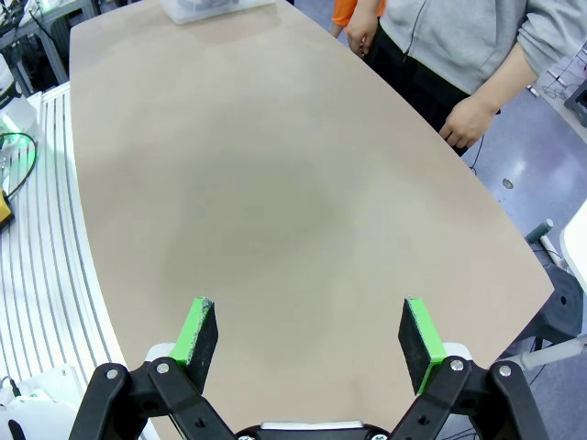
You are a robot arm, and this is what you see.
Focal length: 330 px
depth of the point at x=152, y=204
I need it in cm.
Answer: From the viewpoint of this photo, the point at x=152, y=204 is 43.3 centimetres away.
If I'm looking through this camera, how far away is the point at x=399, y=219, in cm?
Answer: The distance between the lens and the point at x=399, y=219 is 45.6 centimetres.
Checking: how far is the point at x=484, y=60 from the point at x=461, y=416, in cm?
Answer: The point at x=484, y=60 and the point at x=461, y=416 sit about 127.8 centimetres from each other.
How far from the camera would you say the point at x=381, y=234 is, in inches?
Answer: From the lens, the point at x=381, y=234 is about 17.4 inches away.
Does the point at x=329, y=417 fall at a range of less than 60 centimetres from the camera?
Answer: Yes
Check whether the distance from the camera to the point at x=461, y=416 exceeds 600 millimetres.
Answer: Yes
